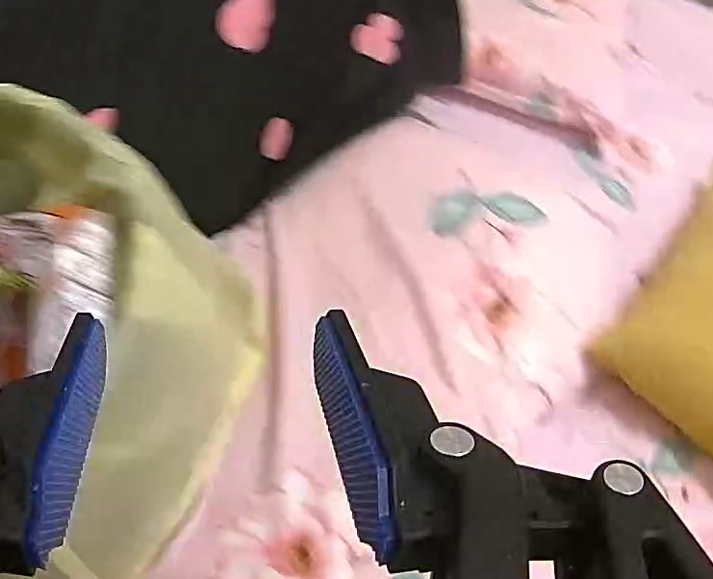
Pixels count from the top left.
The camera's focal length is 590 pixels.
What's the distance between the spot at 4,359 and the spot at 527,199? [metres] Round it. Approximately 0.54 m.
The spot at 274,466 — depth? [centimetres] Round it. 41 cm, roughly.
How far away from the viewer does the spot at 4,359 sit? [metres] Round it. 0.21 m from the camera.
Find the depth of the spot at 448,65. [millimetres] It's about 817 mm away.
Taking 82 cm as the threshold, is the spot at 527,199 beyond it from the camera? No.
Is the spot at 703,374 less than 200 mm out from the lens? No.
